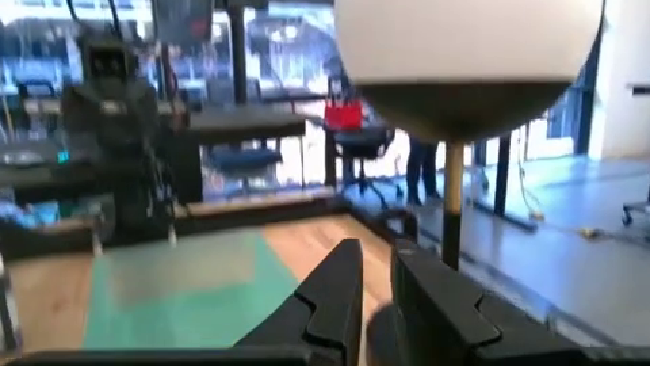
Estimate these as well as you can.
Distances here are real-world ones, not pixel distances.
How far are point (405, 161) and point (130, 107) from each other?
345.3 centimetres
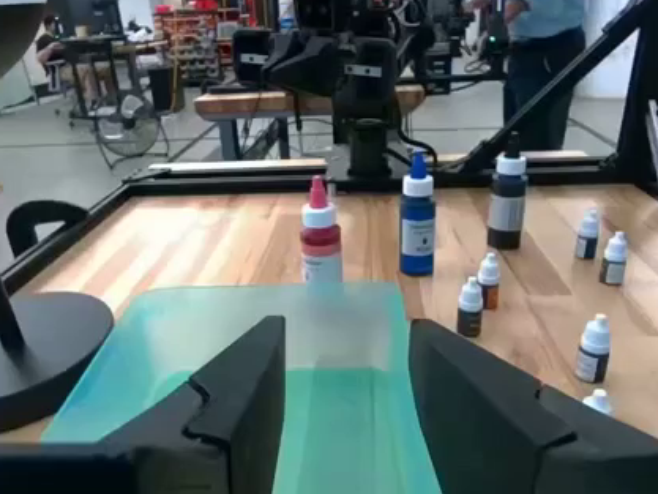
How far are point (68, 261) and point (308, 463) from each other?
42.3 centimetres
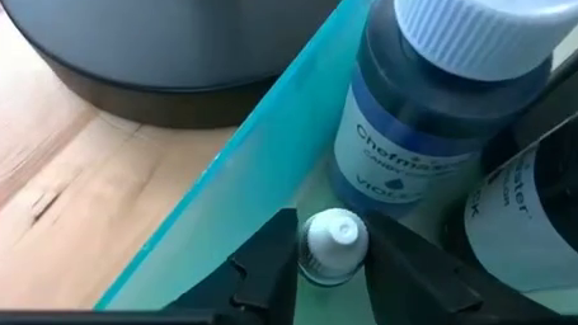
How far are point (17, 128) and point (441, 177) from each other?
14.9 centimetres
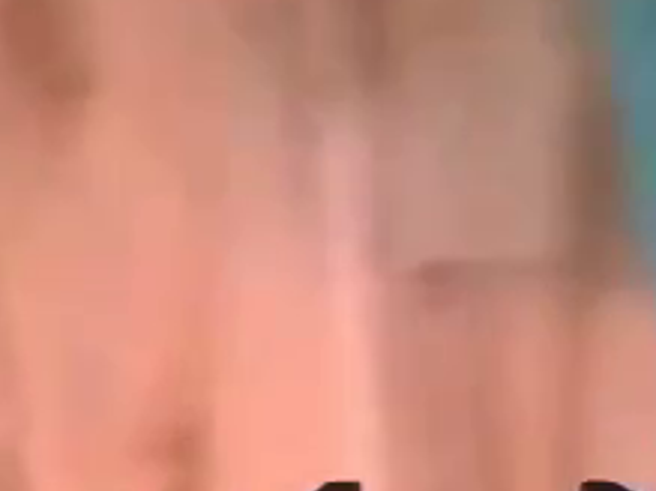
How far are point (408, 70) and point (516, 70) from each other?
2.3 centimetres
